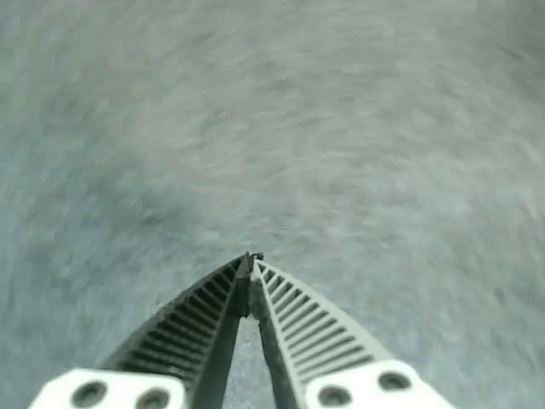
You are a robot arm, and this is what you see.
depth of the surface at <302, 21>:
0.265 m
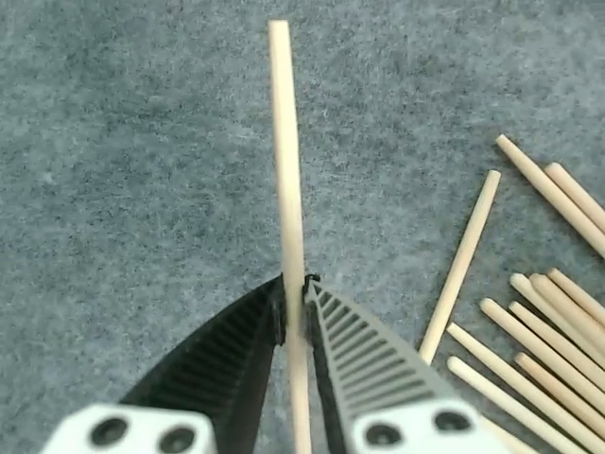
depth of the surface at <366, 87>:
0.173 m
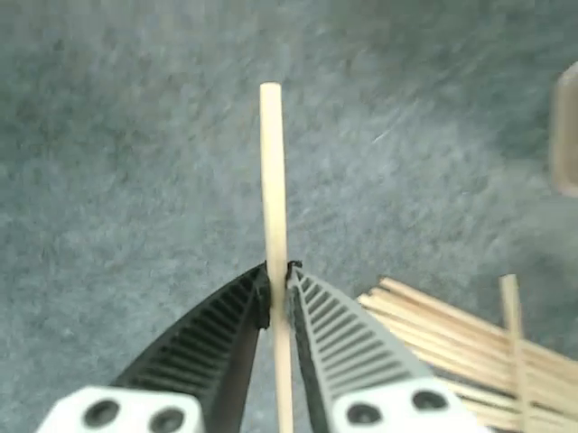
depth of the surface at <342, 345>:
0.092 m
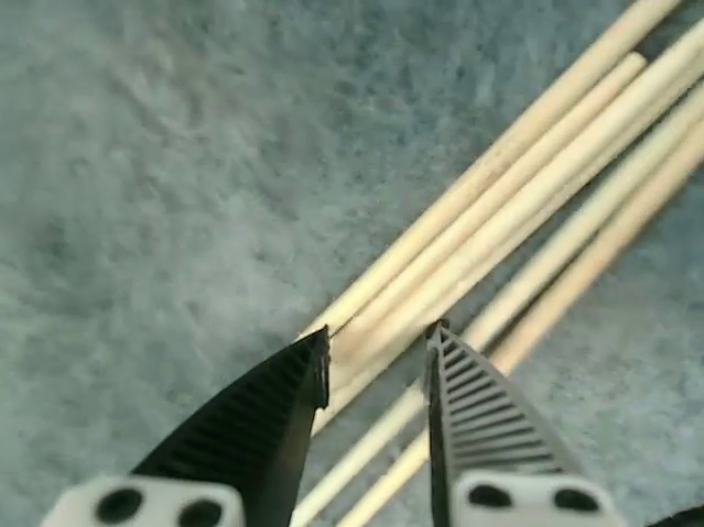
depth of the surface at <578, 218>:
0.108 m
